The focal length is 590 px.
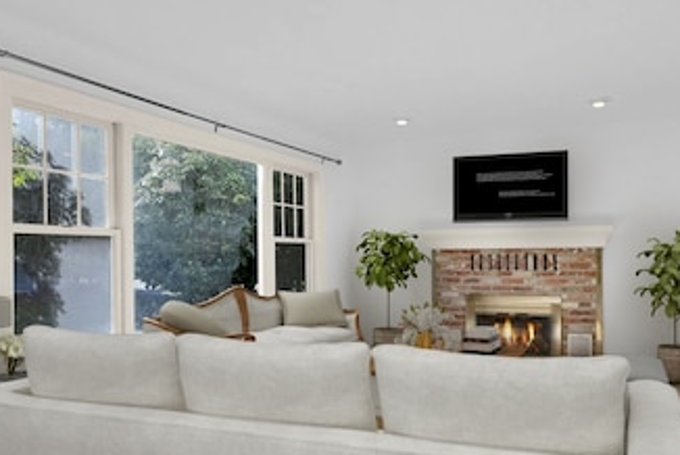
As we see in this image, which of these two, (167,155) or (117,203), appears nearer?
(117,203)

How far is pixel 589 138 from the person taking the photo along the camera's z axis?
591cm

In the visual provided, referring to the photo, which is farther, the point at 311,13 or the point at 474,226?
the point at 474,226

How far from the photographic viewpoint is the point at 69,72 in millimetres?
4118

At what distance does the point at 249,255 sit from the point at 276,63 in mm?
3144

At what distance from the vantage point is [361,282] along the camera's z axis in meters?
7.02

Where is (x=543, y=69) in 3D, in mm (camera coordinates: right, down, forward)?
(1525, -1170, 4260)

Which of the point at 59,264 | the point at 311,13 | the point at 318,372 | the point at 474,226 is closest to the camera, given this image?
the point at 318,372

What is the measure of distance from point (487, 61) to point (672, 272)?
2592mm

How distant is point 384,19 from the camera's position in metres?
3.49

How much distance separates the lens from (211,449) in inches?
74.5

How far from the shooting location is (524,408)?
5.05 ft

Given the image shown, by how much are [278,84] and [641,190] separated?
3.68 m

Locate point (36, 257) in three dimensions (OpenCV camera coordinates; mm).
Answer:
(-1811, 198, 4028)

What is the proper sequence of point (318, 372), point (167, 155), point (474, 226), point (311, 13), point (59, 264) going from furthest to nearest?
1. point (167, 155)
2. point (474, 226)
3. point (59, 264)
4. point (311, 13)
5. point (318, 372)

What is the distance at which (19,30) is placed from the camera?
382 cm

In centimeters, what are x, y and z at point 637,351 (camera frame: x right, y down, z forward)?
(302, 126, 555)

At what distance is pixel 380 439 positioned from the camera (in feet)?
5.57

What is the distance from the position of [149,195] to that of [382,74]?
13.3ft

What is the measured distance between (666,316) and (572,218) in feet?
4.54

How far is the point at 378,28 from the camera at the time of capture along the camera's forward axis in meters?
3.62

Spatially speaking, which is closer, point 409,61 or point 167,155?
point 409,61

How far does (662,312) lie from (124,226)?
15.9 ft
